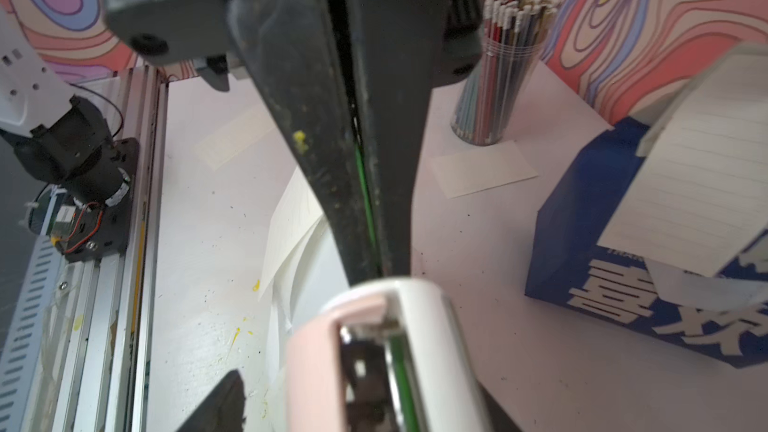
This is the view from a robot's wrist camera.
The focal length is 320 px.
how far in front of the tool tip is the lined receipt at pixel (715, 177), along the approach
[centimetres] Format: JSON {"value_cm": 12.6}
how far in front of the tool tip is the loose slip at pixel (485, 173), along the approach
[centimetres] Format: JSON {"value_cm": 37.5}
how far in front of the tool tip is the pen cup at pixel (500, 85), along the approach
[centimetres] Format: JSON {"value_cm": 37.9}
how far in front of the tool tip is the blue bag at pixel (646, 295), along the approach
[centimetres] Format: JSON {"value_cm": 16.4}
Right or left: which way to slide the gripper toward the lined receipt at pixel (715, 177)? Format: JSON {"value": "right"}
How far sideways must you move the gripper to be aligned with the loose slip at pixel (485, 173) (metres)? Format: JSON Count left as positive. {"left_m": -0.195}
